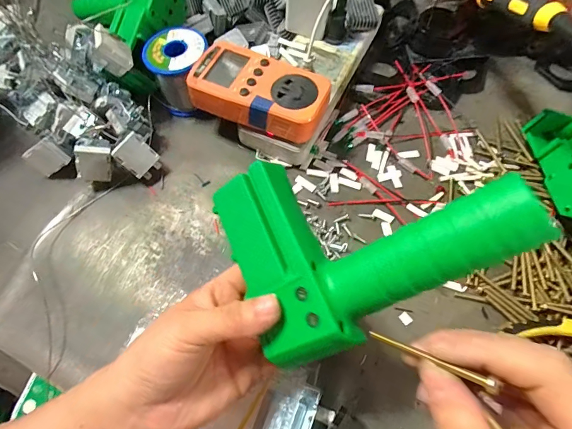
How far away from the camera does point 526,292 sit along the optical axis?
31.2cm

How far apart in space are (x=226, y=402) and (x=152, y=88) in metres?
0.322

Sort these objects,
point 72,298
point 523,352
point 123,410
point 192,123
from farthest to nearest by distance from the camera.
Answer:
point 192,123 > point 72,298 > point 123,410 > point 523,352

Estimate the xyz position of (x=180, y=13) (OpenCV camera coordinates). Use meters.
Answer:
(-0.118, -0.222, 0.393)

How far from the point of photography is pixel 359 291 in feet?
0.623

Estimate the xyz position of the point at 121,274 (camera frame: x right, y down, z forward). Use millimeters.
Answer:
(-149, 54, 316)

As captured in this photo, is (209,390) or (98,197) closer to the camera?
(209,390)

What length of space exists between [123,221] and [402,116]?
0.308m

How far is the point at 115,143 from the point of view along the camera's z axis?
0.332m

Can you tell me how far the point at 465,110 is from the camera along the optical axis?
0.405 m

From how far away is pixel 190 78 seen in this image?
33.0cm

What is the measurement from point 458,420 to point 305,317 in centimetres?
7.8

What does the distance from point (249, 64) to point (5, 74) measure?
0.281 metres

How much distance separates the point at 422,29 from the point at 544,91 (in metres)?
0.147

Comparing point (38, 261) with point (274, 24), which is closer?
point (38, 261)

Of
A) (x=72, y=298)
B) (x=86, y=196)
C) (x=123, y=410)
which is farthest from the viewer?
(x=86, y=196)

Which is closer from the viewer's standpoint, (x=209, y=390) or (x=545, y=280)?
(x=209, y=390)

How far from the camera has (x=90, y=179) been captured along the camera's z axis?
0.346 m

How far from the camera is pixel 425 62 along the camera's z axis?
413 millimetres

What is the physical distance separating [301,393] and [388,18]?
0.425m

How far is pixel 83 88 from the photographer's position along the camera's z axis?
0.354 metres

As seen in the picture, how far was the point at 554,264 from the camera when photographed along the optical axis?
0.320 m

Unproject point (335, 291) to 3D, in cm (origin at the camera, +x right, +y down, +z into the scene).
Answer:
(2.5, 4.0, 19.3)
